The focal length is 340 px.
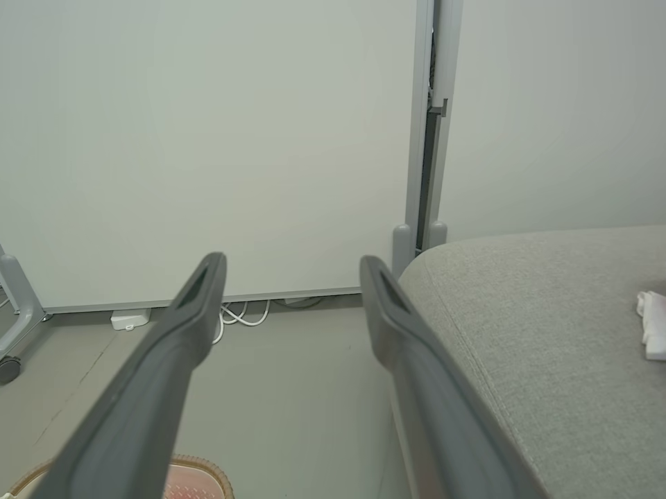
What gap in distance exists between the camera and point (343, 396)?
664 mm

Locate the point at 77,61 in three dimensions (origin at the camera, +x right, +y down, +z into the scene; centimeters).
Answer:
(-47.0, -34.9, 56.1)

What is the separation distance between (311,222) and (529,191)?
0.471m

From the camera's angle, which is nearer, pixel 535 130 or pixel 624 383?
pixel 624 383

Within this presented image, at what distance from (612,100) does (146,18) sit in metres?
0.875

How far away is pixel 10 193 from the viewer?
658 millimetres

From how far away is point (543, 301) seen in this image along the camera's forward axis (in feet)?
1.108

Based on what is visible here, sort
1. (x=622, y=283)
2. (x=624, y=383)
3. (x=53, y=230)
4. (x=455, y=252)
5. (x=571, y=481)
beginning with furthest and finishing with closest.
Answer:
(x=53, y=230), (x=455, y=252), (x=622, y=283), (x=624, y=383), (x=571, y=481)

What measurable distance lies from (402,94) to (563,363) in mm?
534

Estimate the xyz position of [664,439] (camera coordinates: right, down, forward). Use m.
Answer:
(0.201, 0.115, 0.213)

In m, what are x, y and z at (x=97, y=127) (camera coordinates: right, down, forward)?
(-0.467, -0.244, 0.617)

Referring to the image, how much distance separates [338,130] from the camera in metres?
0.666

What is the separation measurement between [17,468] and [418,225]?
0.919 metres

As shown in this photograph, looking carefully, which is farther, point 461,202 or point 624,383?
point 461,202

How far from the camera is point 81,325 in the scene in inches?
33.56

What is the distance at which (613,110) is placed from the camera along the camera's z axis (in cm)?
68.5

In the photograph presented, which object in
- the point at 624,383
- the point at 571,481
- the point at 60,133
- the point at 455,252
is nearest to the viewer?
the point at 571,481

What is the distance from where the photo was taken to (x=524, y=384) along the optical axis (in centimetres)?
27.0

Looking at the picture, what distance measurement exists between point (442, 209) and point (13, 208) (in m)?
0.961

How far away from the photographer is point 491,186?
74.9 centimetres

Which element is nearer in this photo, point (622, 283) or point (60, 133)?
point (622, 283)

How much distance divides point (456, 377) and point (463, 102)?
703mm

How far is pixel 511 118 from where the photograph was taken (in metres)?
0.683
